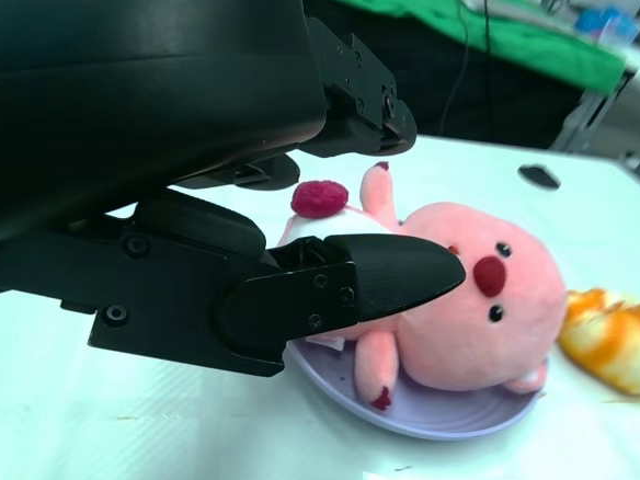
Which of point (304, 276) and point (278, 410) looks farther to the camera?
point (278, 410)

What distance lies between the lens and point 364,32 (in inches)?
33.63

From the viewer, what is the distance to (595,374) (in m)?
0.336

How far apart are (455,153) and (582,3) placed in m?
1.474

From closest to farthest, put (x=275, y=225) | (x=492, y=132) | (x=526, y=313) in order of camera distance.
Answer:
(x=526, y=313) → (x=275, y=225) → (x=492, y=132)

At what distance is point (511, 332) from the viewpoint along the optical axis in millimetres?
243

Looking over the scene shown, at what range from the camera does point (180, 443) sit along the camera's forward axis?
0.239m

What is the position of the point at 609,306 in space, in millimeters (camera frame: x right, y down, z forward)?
(250, 57, 363)

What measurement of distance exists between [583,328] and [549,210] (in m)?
0.237

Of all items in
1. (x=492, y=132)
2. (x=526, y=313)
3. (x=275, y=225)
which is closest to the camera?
(x=526, y=313)

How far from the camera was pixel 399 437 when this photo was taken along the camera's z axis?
0.267 meters

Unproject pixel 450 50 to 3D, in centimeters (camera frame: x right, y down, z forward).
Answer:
(25.4, -36.7, 83.6)

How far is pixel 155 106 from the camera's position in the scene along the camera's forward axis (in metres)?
0.062

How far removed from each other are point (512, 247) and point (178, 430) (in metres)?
0.220

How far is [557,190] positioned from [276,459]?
528 millimetres

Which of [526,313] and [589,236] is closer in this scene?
[526,313]

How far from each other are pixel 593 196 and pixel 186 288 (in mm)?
655

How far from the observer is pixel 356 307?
0.364ft

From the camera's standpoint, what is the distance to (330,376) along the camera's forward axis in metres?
0.269

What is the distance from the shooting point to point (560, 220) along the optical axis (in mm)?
524

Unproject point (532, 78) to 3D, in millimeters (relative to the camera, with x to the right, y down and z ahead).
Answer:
(437, -334, 880)

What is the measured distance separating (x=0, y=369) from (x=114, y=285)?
0.228 m

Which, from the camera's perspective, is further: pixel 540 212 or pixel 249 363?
pixel 540 212
